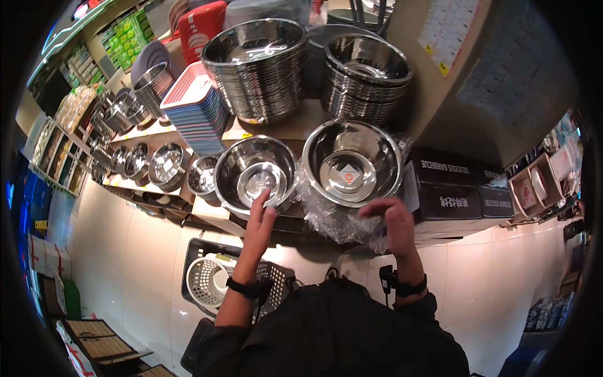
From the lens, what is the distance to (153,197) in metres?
0.95

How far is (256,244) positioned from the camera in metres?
0.36

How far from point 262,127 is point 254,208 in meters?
0.33

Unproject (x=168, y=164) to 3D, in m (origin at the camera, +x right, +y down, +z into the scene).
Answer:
(-0.590, -0.097, 0.700)

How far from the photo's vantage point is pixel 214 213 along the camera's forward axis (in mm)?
746

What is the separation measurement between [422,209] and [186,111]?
0.73 m

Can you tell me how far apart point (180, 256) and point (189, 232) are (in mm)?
232

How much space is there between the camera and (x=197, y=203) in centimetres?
77.9

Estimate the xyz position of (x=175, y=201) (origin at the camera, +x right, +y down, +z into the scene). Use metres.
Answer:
(-0.729, 0.088, 0.938)

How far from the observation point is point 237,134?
0.62 metres

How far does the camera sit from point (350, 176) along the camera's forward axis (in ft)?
1.66

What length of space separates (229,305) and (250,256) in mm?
126

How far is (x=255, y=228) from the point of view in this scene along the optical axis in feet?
1.23

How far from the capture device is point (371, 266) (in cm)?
126.0

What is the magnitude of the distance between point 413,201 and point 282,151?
40.2 cm

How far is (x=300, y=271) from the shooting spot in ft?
4.20

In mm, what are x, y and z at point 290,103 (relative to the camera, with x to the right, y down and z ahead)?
(-36, -250, 549)

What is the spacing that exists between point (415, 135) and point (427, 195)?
0.16 m
